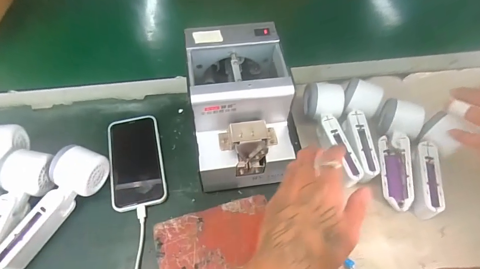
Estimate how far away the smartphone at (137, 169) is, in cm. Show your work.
Edges: (128, 118), (140, 205)
Real size across the line of sight: about 13.0 cm
Apparent size = sqrt((140 - 128)^2 + (205 - 118)^2) = 88 px
Focal length: about 310 px
Depth = focal length * real size / apparent size = 310 * 13.0 / 88 = 45.8 cm
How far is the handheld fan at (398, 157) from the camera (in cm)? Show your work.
Edges: (404, 100), (390, 205)
Real size across the line of sight: about 15.3 cm
Apparent size = sqrt((404 - 390)^2 + (205 - 100)^2) = 106 px
Depth = focal length * real size / apparent size = 310 * 15.3 / 106 = 44.7 cm
